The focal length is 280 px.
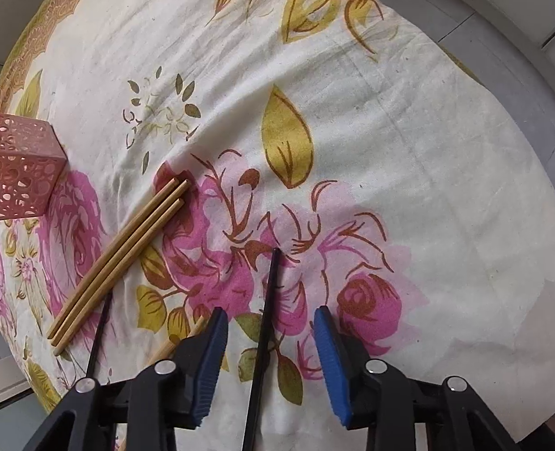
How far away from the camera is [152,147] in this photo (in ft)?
0.49

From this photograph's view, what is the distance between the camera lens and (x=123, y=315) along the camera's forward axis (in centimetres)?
16.3

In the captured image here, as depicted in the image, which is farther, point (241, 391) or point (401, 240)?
point (241, 391)

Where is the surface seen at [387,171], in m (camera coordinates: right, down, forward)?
(0.048, -0.024, 0.113)

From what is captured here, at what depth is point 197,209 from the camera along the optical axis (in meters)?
0.14

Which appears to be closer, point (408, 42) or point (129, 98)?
point (408, 42)

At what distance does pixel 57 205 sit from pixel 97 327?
113 mm

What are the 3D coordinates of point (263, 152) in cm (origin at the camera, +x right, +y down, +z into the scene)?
(-0.7, -3.5, 13.0)

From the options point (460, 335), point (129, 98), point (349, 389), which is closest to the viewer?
point (349, 389)

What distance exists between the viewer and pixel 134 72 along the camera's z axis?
15.6cm

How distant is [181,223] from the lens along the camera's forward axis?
146 mm

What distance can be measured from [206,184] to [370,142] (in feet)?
0.27

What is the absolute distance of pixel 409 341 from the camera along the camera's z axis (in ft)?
0.37

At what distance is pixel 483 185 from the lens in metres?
0.10

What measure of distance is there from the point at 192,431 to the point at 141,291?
11.1cm

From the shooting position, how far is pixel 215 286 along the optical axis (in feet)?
0.46

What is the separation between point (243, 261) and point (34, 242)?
9.56 inches

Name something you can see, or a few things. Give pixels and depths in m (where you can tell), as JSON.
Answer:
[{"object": "black chopstick", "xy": [260, 363], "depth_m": 0.133}, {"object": "holder", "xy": [2, 170]}]
